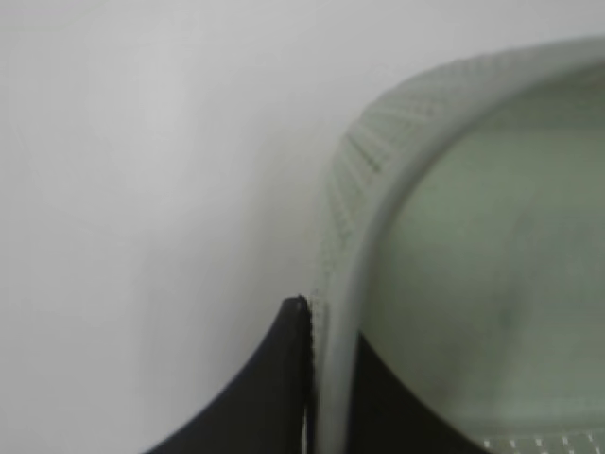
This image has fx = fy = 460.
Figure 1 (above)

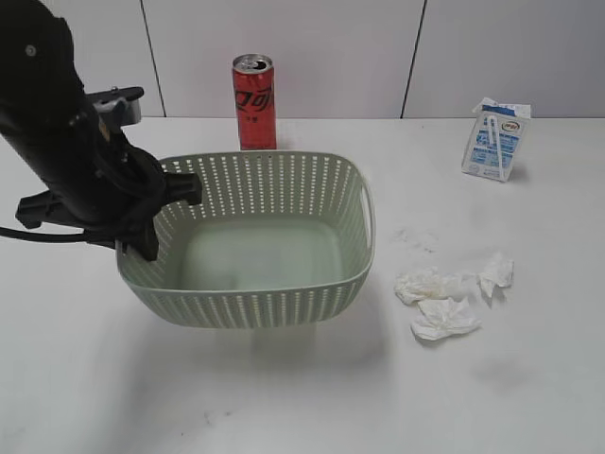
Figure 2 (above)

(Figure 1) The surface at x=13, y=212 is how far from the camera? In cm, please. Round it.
19 cm
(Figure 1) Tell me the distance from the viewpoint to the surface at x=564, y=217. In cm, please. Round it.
17 cm
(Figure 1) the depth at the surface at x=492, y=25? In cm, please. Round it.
22 cm
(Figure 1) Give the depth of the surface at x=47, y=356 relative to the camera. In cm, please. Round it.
21 cm
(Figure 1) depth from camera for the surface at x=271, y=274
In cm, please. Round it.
22 cm
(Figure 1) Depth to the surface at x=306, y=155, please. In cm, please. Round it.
21 cm
